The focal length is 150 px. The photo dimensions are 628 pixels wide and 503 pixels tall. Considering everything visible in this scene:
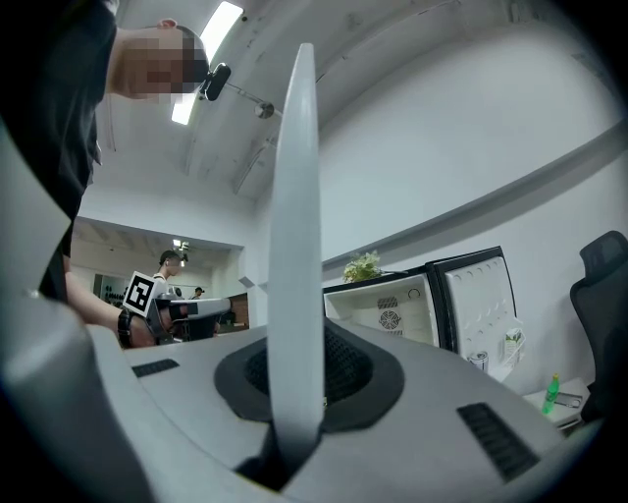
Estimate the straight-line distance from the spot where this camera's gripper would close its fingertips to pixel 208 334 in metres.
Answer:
0.235

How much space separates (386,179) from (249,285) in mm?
2232

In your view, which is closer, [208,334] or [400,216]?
[208,334]

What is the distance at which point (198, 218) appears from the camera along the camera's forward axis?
181.1 centimetres

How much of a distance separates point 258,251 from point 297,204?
2.307 m

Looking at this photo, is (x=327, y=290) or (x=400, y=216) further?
(x=400, y=216)

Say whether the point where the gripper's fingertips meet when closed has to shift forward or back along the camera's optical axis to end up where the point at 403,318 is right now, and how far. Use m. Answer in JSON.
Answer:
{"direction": "forward", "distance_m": 0.404}

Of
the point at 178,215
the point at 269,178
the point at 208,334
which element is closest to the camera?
the point at 208,334

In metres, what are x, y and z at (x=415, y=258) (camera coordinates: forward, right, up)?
(0.824, 0.631, -0.064)

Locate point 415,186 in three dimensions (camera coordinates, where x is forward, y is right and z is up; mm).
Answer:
(775, 623, 386)

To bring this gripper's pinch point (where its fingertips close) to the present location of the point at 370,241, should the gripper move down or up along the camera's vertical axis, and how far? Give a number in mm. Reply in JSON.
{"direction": "up", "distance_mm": 103}

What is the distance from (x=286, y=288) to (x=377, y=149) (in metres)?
1.303

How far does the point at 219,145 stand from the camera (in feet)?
5.211

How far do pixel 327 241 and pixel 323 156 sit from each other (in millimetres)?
924

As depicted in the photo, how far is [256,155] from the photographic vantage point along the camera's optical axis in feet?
5.649

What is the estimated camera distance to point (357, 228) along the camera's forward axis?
1.060 metres

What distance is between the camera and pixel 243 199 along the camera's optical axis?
2445 mm

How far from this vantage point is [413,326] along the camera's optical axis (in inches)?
18.81

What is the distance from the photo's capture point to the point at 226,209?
2.159m

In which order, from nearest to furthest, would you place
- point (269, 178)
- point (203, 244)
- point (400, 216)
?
point (400, 216)
point (203, 244)
point (269, 178)

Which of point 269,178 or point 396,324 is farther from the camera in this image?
point 269,178

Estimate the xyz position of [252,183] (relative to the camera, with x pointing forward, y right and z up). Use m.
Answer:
(2.237, -1.026, 1.082)

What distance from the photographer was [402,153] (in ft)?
2.731

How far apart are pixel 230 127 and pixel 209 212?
124.3 centimetres

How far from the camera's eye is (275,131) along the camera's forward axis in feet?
4.726

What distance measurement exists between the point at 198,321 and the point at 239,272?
225.3 centimetres

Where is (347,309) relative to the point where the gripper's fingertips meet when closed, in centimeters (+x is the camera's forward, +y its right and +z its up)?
(53.4, 15.8, -22.7)
